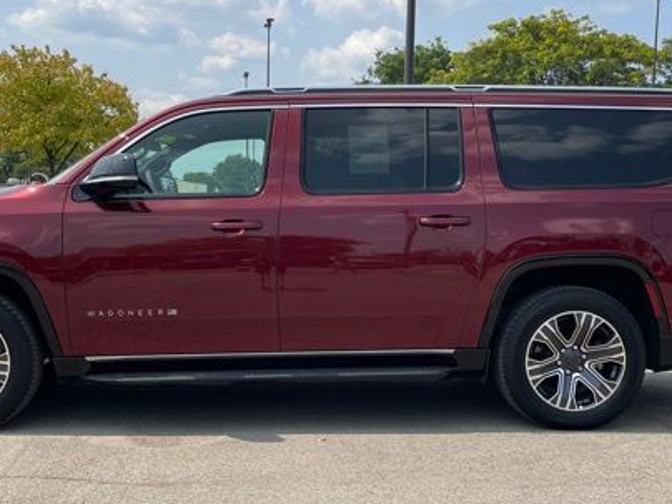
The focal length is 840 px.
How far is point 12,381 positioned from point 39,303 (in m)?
0.48

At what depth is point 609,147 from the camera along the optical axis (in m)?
5.25

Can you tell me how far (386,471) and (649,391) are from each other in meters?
2.99

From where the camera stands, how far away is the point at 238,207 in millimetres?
4887

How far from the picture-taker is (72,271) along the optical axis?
475 cm

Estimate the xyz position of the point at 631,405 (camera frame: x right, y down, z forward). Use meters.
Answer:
(1.94, 1.01, 5.59)

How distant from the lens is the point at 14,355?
4.75m

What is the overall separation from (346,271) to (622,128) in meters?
1.94

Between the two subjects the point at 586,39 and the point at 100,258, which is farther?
the point at 586,39

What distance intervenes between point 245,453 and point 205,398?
1391mm

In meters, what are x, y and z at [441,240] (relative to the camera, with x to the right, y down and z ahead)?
(0.61, -0.07, 4.96)

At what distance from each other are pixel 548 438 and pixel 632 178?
1647 mm

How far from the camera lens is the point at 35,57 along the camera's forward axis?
37.3 meters

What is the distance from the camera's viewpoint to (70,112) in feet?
122

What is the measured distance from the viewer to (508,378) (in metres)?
5.06

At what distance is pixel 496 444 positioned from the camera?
4.77 metres

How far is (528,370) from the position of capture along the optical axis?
5.07 meters

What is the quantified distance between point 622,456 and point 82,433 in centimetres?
306

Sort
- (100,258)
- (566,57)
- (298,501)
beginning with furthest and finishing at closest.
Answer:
(566,57) → (100,258) → (298,501)

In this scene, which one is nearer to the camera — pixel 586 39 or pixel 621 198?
pixel 621 198

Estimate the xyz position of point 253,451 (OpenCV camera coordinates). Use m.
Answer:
(-0.45, 1.09, 4.54)

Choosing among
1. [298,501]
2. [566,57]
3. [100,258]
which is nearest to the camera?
[298,501]
